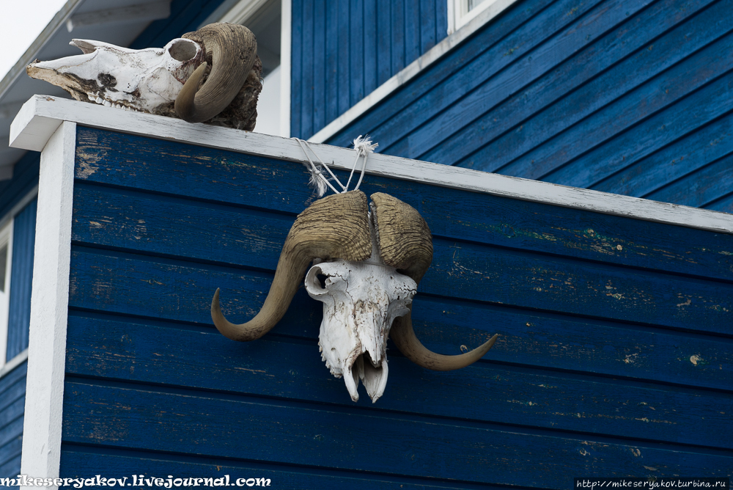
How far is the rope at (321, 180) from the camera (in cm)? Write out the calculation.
Edges: (299, 144), (378, 144)
Physical size ~ 29.0 cm
Apparent size = 378 - 299 = 79 px
Focal length ~ 1770 px
Distance = focal length * physical size / apparent size = 1770 * 29.0 / 79 = 649.7 cm
